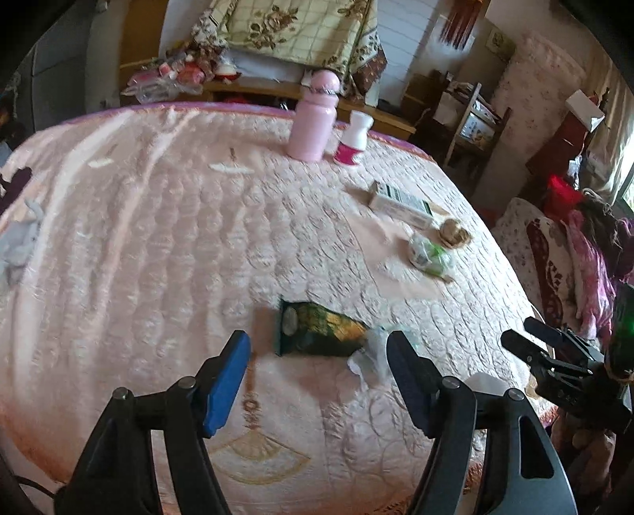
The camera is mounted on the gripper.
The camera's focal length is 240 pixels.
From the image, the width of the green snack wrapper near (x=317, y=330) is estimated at 1.6 in.
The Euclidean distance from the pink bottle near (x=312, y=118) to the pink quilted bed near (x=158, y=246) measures 11.8 in.
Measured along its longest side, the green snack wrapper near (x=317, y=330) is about 2.9 in.
